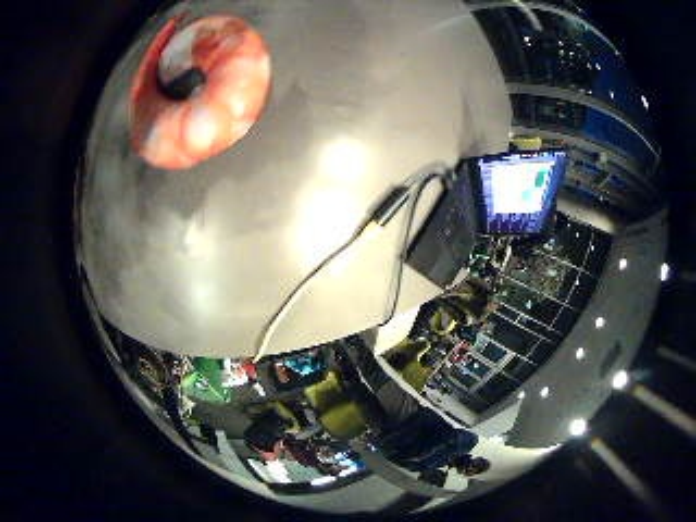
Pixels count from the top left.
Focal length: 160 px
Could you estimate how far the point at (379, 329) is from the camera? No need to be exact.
103cm
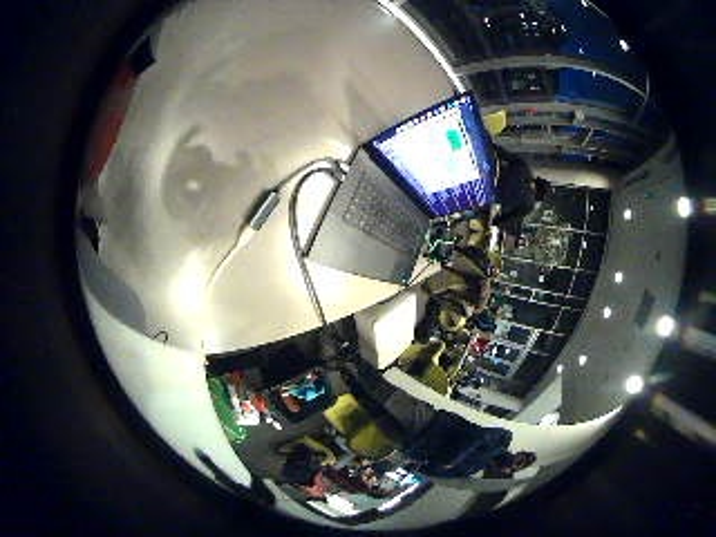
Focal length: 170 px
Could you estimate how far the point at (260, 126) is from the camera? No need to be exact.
20cm
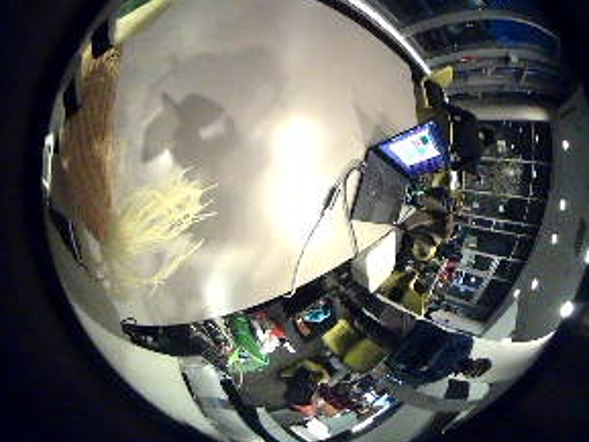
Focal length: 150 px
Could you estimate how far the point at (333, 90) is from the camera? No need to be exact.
31cm
